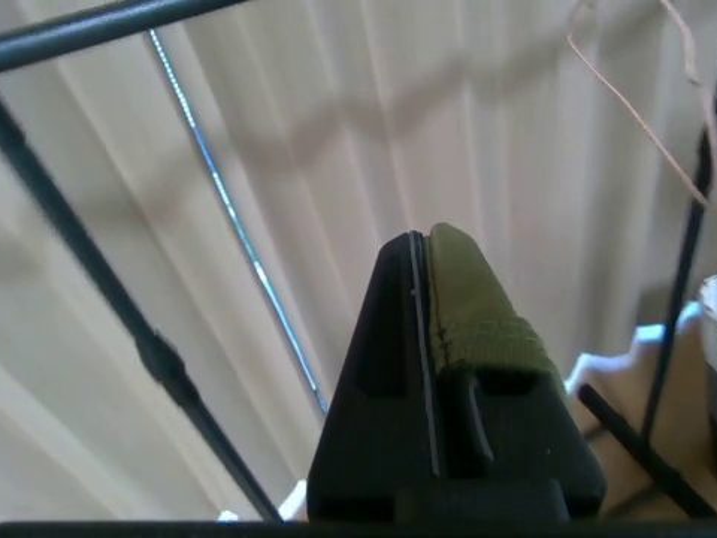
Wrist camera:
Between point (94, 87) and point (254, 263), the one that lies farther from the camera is point (254, 263).
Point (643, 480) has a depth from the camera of 103 cm.
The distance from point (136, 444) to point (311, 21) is 80 cm.
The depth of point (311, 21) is 59 cm.
